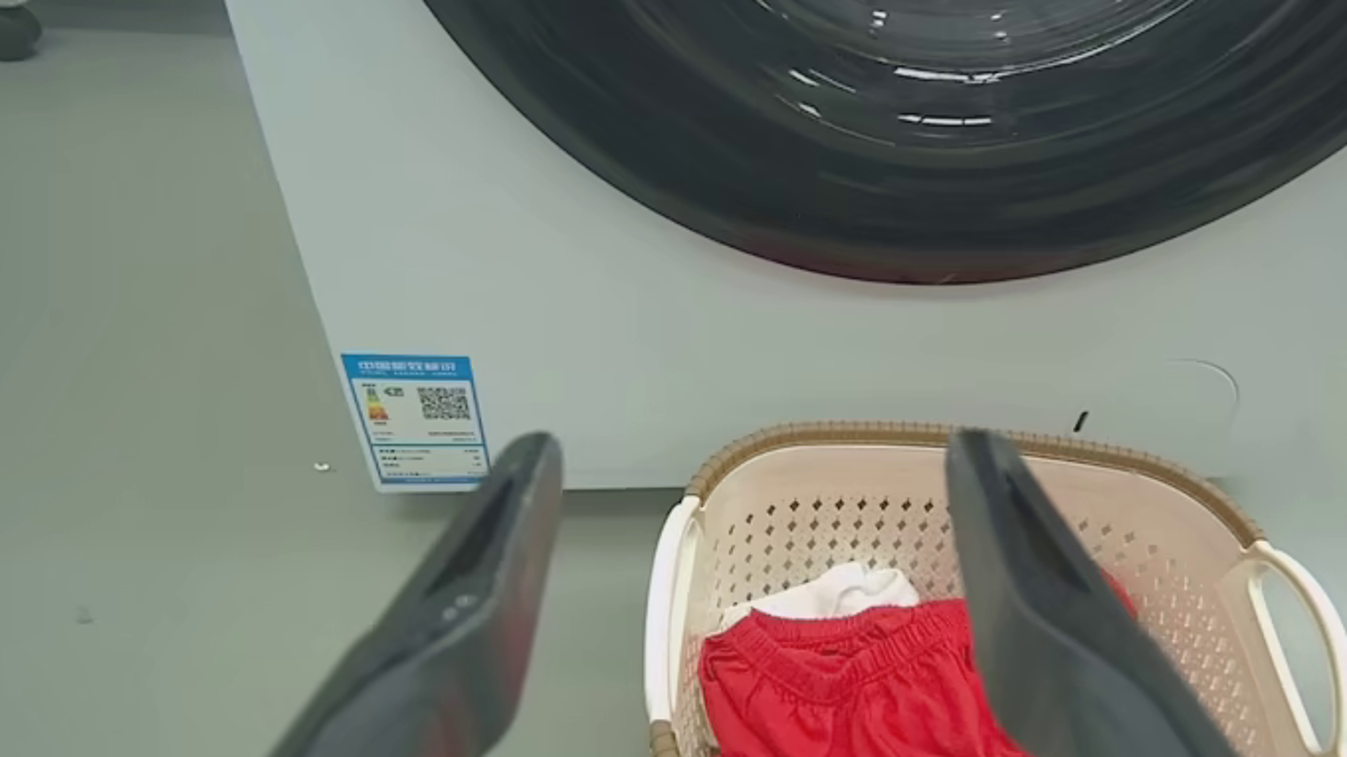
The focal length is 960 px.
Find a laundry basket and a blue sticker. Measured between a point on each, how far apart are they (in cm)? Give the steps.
Laundry basket: pixel (819, 492), depth: about 51.6 cm
Blue sticker: pixel (413, 393), depth: about 54.3 cm
Difference in the image plane: about 23.4 cm
Depth difference = 54.3 - 51.6 = 2.7 cm
Total distance = sqrt(difference in the image plane^2 + depth difference^2) = sqrt(23.4^2 + 2.7^2) = 23.6 cm
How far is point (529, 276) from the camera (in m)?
0.49
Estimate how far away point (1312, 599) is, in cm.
42.9
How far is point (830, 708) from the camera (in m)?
0.48
